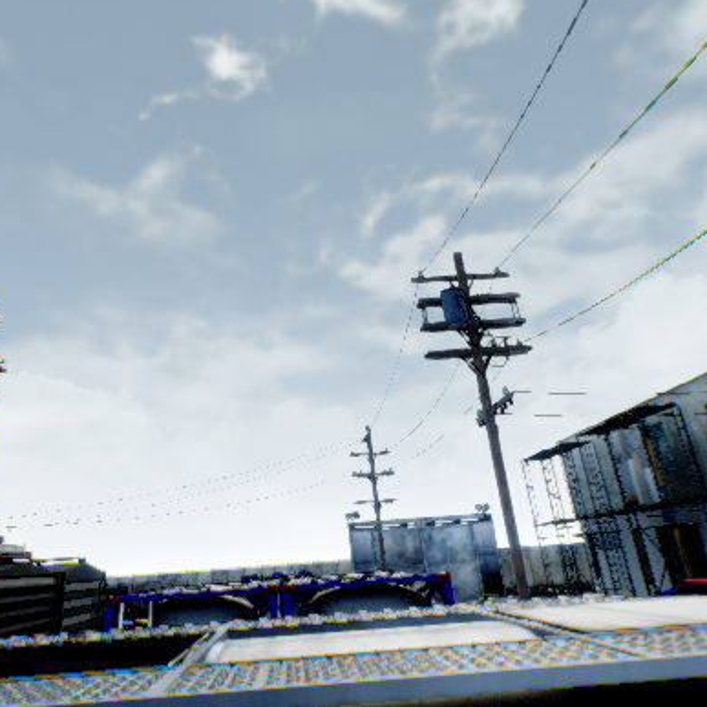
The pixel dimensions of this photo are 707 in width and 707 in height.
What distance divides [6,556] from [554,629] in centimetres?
1252

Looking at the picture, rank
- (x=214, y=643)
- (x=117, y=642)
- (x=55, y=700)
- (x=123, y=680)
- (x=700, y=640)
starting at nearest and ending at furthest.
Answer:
(x=55, y=700) < (x=123, y=680) < (x=700, y=640) < (x=214, y=643) < (x=117, y=642)

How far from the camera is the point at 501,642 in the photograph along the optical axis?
8.33ft

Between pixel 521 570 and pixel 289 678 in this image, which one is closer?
pixel 289 678

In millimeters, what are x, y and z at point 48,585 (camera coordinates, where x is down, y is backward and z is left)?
(5188, -12934, 6935)

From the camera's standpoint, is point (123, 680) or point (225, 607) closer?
point (123, 680)

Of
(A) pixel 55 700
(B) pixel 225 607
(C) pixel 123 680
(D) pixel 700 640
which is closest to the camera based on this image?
(A) pixel 55 700

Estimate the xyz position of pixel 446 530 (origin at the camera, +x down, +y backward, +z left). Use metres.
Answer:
(14.03, -49.15, -7.06)

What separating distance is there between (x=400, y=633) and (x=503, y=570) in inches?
1951

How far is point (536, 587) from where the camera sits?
4872 cm

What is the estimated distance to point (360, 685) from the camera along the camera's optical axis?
74.6 inches

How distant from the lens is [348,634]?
3.14m

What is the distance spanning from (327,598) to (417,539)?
3975 cm

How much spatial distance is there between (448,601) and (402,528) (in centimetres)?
3942

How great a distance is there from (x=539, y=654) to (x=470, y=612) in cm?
177

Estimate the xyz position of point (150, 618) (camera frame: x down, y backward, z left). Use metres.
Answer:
(4.47, -10.00, 3.52)

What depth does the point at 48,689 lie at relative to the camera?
206 centimetres

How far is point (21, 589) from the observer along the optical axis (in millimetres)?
11591

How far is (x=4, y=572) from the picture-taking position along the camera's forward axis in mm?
11037

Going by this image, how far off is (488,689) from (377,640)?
1107 mm

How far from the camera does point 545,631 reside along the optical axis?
9.33 ft

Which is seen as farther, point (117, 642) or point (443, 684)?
point (117, 642)

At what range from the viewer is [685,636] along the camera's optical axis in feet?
8.07
